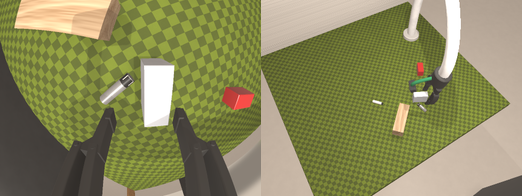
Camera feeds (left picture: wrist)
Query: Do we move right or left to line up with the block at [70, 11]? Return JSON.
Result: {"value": "left"}
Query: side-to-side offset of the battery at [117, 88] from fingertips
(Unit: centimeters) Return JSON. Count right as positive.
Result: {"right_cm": -3.3}
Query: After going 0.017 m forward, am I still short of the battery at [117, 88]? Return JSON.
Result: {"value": true}
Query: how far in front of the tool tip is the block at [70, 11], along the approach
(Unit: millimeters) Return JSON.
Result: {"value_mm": 9}
